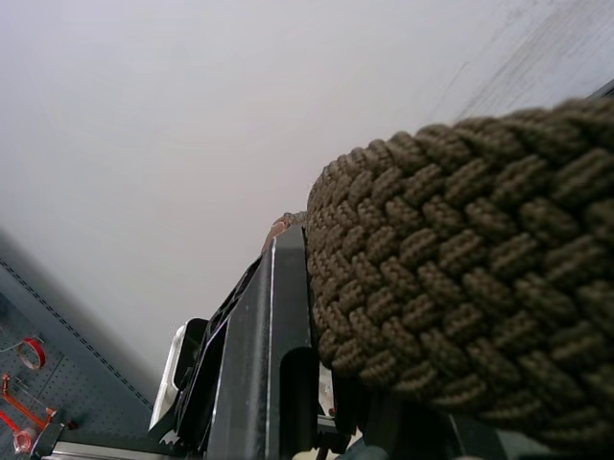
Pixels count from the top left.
<question>how far away is the spot at (595, 59) from the spot at (295, 326)
a: 77.6 cm b: 43.3 cm</question>
<answer>a</answer>
<question>How far does the spot at (277, 137) lie from the point of view of this shot?
a: 20.0 cm b: 44.6 cm c: 66.6 cm d: 29.8 cm</question>
<answer>c</answer>
<question>What's the depth to the spot at (247, 125)?
a: 66.7 cm b: 120.6 cm c: 37.0 cm d: 20.5 cm</question>
<answer>a</answer>
<question>If I'm looking through this camera, how far away is the spot at (295, 326)?
a: 6.3 cm b: 3.0 cm</question>
<answer>a</answer>
<question>If you measured straight from the spot at (298, 268) to the spot at (277, 137) with a ruler, what would you get?
a: 14.4 cm b: 62.0 cm c: 29.9 cm</question>
<answer>b</answer>
<question>the depth at the spot at (595, 59)?
a: 29.2 cm b: 14.2 cm c: 6.9 cm d: 60.3 cm</question>
<answer>d</answer>
<question>Can you tell me whether the spot at (285, 251) or the spot at (332, 80) is closer to the camera?
a: the spot at (285, 251) b: the spot at (332, 80)</question>
<answer>a</answer>
